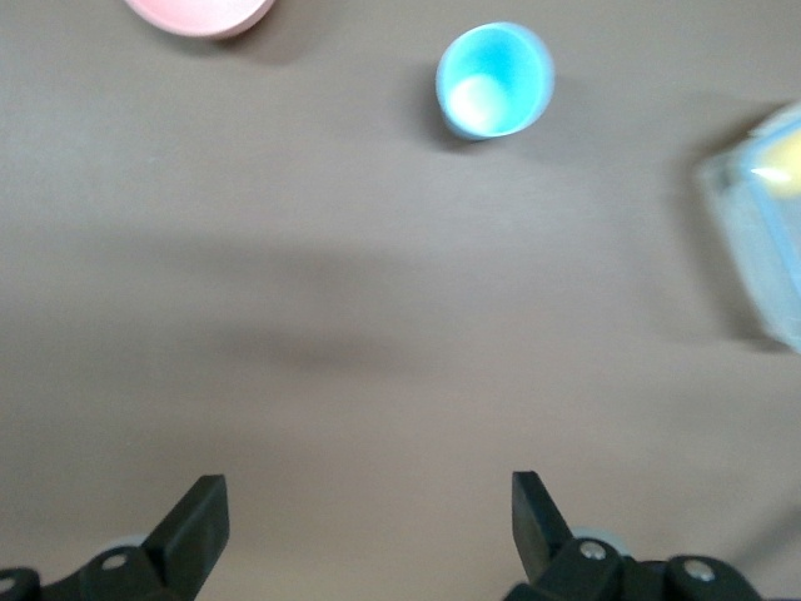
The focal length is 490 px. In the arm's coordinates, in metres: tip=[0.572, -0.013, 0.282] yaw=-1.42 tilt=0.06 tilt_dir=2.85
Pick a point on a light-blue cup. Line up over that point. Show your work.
Light-blue cup: pixel (496, 68)
Going straight down, the gripper lands at: (397, 311)
Gap right in the picture ≈ 0.086 m
Gap up in the picture ≈ 0.209 m
Picture right, in the arm's axes = (cos(yaw), sin(yaw)) = (cos(-1.42), sin(-1.42)) = (0.150, -0.989)
Picture up, in the arm's axes = (-sin(yaw), cos(yaw)) = (0.989, 0.150)
Move = gap right * picture right + gap up * picture up = 0.086 * (0.150, -0.989) + 0.209 * (0.989, 0.150) = (0.220, -0.054) m
New position = tip + move = (0.572, -0.013) + (0.220, -0.054) = (0.792, -0.067) m
Length of the move = sqrt(0.220^2 + (-0.054)^2) = 0.227 m
Lined up before moving (within 0.02 m)? 0.227 >= 0.02, so no
